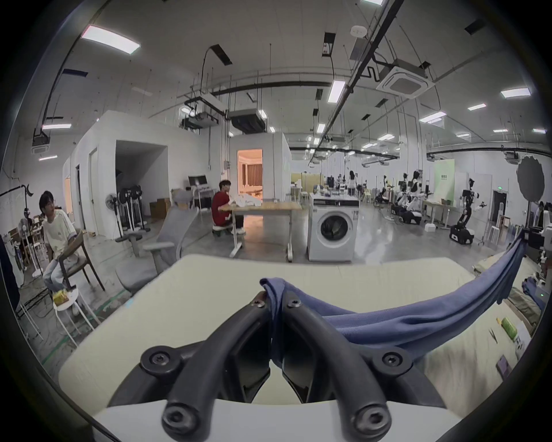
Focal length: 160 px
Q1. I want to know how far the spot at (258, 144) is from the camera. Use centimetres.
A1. Close to 641.4 cm.

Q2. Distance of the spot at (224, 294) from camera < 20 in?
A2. no

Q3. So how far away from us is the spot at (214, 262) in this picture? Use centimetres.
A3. 93.1 cm or so.

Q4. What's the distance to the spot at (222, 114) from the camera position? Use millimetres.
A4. 4996 mm from the camera.

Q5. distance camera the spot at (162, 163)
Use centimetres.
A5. I'd estimate 422.9 cm.

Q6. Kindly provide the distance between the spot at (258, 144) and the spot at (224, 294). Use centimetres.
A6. Just about 680.8 cm.

